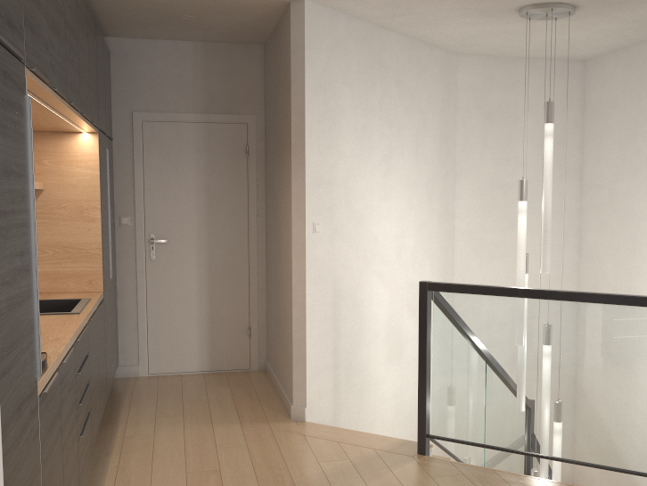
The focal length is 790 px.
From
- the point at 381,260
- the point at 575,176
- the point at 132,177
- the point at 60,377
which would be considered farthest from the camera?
the point at 575,176

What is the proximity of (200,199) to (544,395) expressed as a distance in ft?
11.4

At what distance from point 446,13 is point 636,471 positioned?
3.17 m

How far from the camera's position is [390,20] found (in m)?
5.56

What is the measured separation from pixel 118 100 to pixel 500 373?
3826 millimetres

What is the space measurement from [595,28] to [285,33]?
2.29 meters

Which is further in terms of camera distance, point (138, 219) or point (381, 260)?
point (138, 219)

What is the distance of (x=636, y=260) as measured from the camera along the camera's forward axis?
6274 mm

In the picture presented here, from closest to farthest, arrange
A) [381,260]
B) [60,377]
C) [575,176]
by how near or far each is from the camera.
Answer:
[60,377] < [381,260] < [575,176]

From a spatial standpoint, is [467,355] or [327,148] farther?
[327,148]

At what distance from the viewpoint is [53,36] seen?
3264 millimetres

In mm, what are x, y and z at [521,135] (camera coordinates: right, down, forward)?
(1774, -957, 7021)

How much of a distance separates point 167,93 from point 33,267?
4.00 meters

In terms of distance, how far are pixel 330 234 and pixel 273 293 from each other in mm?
1082

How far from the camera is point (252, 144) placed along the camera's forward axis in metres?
6.58

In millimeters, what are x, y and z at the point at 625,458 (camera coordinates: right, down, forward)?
(1511, 1080, 3845)

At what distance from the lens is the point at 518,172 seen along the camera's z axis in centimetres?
704

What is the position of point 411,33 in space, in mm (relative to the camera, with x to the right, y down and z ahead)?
(666, -1581, 6010)

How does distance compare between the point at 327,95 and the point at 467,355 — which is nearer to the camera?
the point at 467,355

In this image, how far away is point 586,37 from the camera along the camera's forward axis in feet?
19.9

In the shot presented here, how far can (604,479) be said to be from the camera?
266 inches

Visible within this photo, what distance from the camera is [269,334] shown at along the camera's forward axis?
6489 millimetres

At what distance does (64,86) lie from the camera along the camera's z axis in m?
3.58
